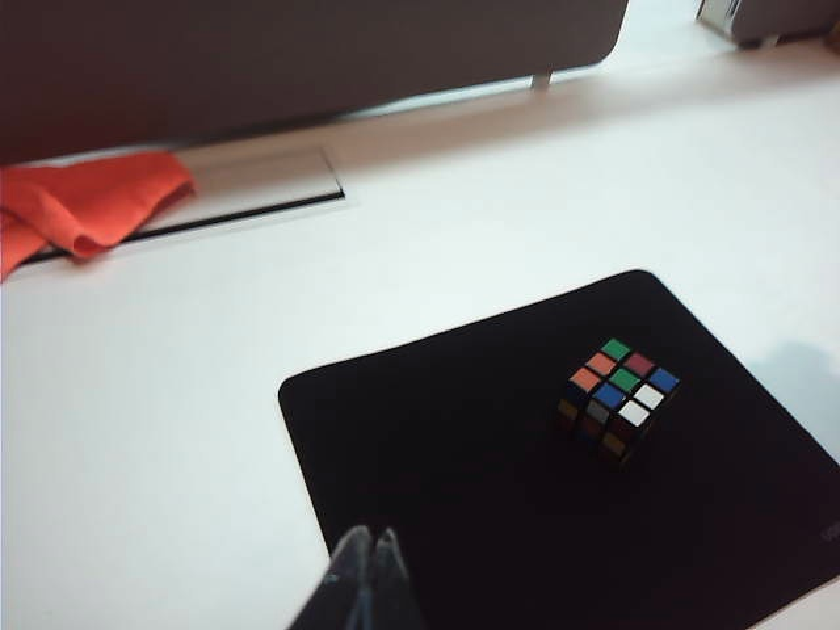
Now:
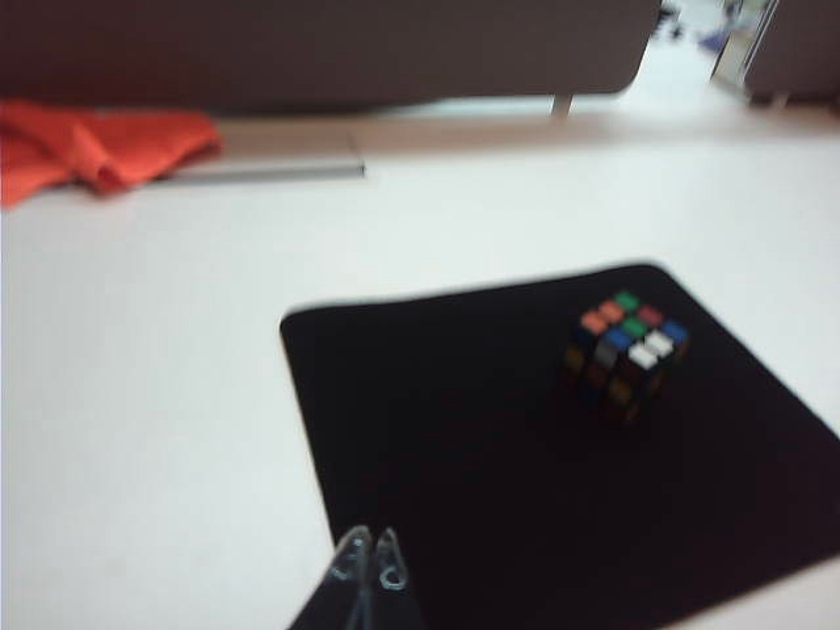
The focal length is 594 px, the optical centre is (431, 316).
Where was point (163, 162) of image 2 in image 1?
[138, 218]
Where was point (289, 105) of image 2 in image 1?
[258, 123]
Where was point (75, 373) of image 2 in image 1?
[88, 478]
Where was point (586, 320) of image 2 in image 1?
[577, 375]
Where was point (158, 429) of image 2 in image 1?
[175, 532]
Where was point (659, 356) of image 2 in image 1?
[650, 408]
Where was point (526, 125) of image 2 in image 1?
[506, 109]
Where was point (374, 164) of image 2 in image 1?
[353, 183]
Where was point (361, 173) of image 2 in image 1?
[341, 196]
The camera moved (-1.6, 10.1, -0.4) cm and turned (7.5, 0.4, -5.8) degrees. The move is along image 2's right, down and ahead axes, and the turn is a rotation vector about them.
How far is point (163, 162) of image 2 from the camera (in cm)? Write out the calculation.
Same point in image 1: (138, 218)
Lens distortion: small
Corrected for the turn = (138, 218) rotated by (-7.5, -0.4, 5.8) degrees = (145, 267)
Parallax in y = 267 - 162 = 105 px
Pixels from centre = 267 - 316 = -49 px
Depth = (focal length * move down - pixels from centre * move ahead) / parallax = (594 * 10.1 - (-49) * (-0.4)) / 105 = (5999.4 - 19.6) / 105 = 5979.8 / 105 = 57.0 cm
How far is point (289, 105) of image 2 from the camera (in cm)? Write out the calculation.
Same point in image 1: (258, 123)
Lens distortion: small
Corrected for the turn = (258, 123) rotated by (-7.5, -0.4, 5.8) degrees = (275, 190)
Parallax in y = 190 - 105 = 85 px
Pixels from centre = 190 - 316 = -126 px
Depth = (focal length * move down - pixels from centre * move ahead) / parallax = (594 * 10.1 - (-126) * (-0.4)) / 85 = (5999.4 - 50.4) / 85 = 5949 / 85 = 70.0 cm
